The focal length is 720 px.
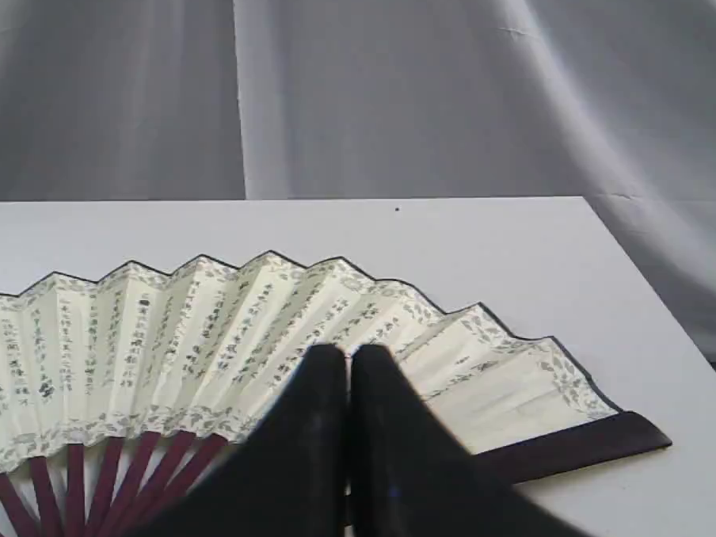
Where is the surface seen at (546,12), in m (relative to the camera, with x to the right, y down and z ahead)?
(0.364, -0.494, 1.372)

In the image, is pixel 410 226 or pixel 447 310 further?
pixel 410 226

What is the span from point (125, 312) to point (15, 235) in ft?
0.63

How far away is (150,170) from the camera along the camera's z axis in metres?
1.48

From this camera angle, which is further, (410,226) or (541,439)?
(410,226)

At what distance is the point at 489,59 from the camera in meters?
1.40

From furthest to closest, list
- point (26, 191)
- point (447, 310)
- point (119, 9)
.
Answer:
1. point (26, 191)
2. point (119, 9)
3. point (447, 310)

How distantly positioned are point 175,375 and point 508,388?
0.655ft

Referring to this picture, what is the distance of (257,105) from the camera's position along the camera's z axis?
1.42 metres

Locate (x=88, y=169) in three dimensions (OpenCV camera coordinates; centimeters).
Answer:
(-56.2, -20.7, 148.3)

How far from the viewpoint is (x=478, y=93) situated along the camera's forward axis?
142.6cm

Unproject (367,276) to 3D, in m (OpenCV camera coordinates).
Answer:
(0.008, 0.006, 0.548)

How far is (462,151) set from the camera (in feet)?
4.84

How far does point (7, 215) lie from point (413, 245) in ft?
1.24

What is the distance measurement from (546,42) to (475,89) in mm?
161

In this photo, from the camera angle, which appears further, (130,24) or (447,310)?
(130,24)

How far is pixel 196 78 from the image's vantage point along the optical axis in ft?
4.62

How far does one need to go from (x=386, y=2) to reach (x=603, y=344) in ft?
3.38

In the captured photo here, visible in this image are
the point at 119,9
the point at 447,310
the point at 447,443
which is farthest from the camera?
the point at 119,9

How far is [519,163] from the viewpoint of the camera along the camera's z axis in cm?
149.1

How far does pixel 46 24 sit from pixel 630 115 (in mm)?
1174

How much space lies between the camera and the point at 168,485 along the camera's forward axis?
0.36 metres

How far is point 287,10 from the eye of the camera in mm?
1346
